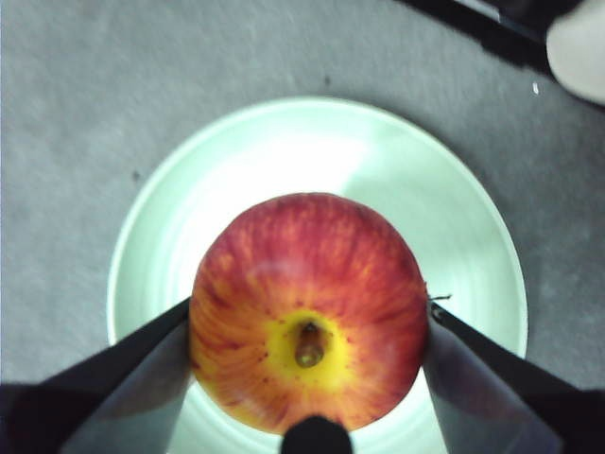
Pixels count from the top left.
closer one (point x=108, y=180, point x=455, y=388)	Point x=455, y=388
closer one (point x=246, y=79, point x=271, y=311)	Point x=271, y=311
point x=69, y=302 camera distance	24.8 cm
